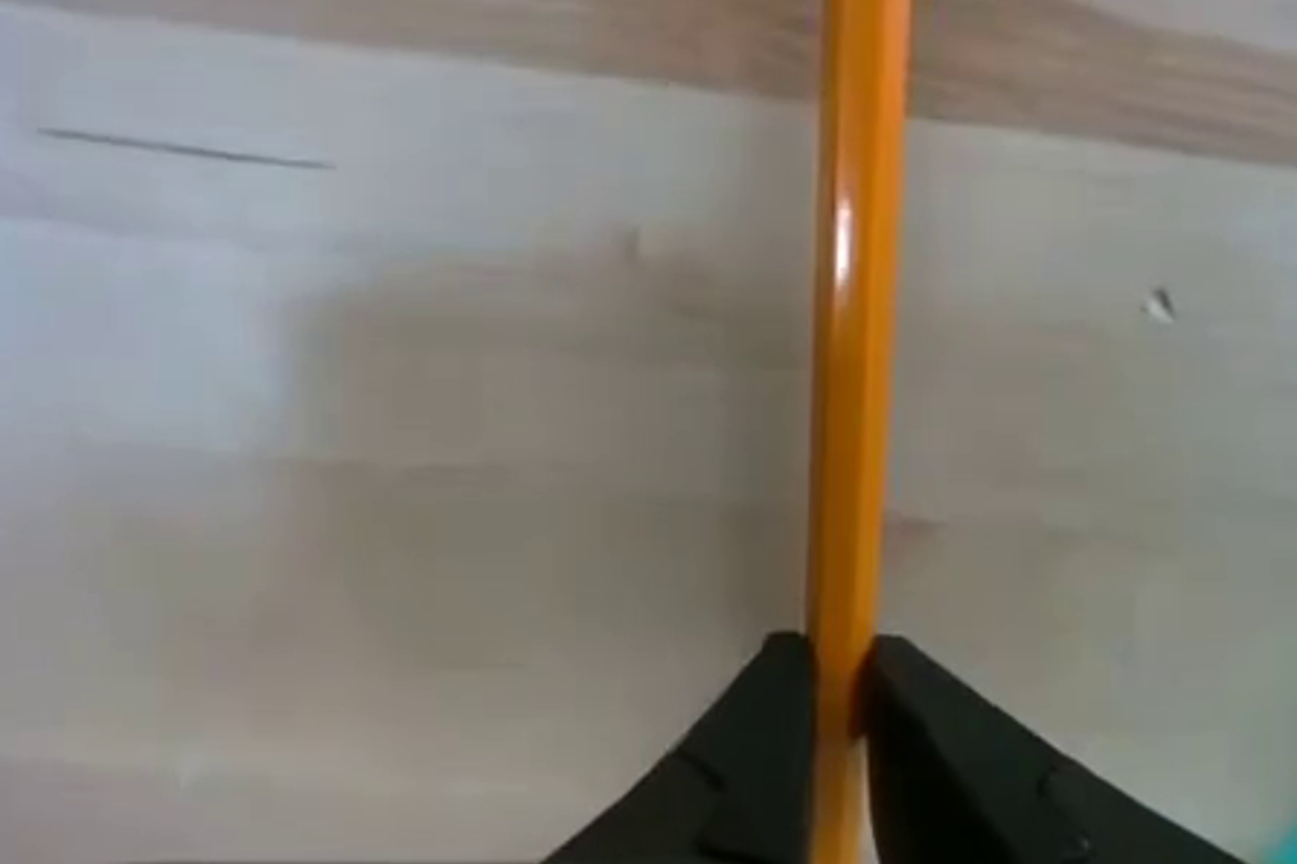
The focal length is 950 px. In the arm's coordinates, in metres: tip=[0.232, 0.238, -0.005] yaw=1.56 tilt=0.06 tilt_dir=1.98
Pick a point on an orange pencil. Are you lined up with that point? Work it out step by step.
Orange pencil: at (850, 309)
Going straight down, the gripper lands at: (846, 653)
Gap right in the picture ≈ -0.001 m
Gap up in the picture ≈ 0.042 m
Picture right, in the arm's axes = (cos(yaw), sin(yaw)) = (cos(1.56), sin(1.56)) = (0.011, 1.000)
Picture up, in the arm's axes = (-sin(yaw), cos(yaw)) = (-1.000, 0.011)
Move = gap right · picture right + gap up · picture up = -0.001 · (0.011, 1.000) + 0.042 · (-1.000, 0.011) = (-0.042, -0.001) m
Goal = tip + move = (0.232, 0.238) + (-0.042, -0.001) = (0.190, 0.237) m
Length of the move = √((-0.042)² + (-0.001)²) = 0.042 m
Lined up (within 0.02 m)? 0.042 ≥ 0.02, so no
